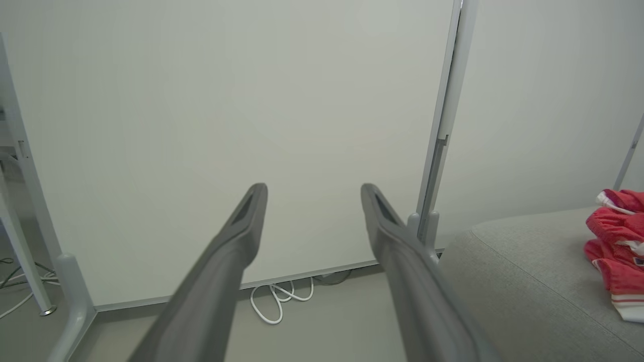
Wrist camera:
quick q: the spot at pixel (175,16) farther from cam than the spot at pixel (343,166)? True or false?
False.
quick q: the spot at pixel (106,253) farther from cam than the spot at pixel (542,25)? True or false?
False.
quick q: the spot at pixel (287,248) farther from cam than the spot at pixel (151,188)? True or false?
True.
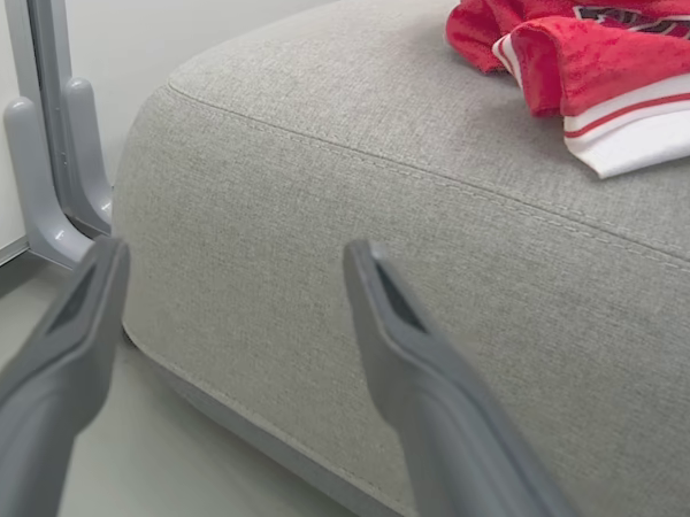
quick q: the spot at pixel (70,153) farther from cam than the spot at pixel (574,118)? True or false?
True.
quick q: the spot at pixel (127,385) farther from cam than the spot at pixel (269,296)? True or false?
True.
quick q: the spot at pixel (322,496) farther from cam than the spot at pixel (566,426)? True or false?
True.
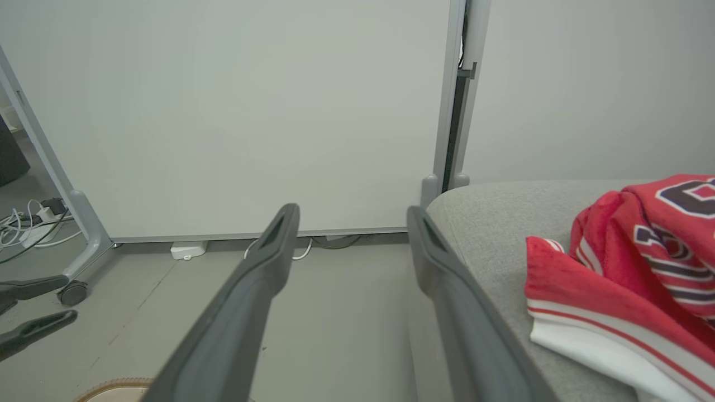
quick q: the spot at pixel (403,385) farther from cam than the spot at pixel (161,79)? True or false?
False.
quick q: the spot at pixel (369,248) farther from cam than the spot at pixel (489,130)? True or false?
True.
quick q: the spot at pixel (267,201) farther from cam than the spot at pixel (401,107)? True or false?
True.
